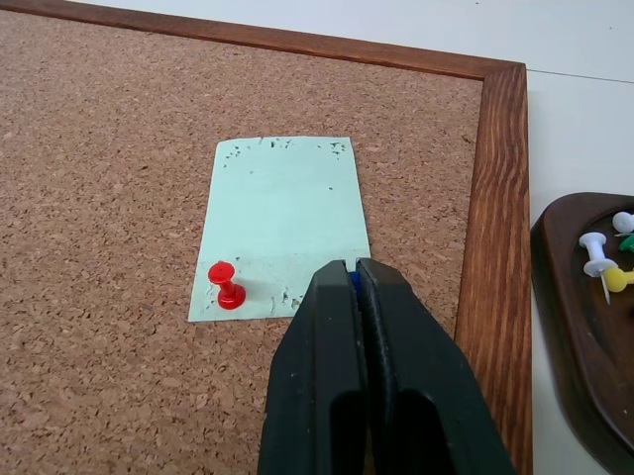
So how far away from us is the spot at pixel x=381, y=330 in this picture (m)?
0.071 metres

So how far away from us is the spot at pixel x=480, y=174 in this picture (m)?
0.132 metres

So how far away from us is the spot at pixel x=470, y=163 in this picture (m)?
0.140 metres

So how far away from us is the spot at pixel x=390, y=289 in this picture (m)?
0.081 metres

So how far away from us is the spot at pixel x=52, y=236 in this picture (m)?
0.120 metres

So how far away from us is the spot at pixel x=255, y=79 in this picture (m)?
0.177 metres

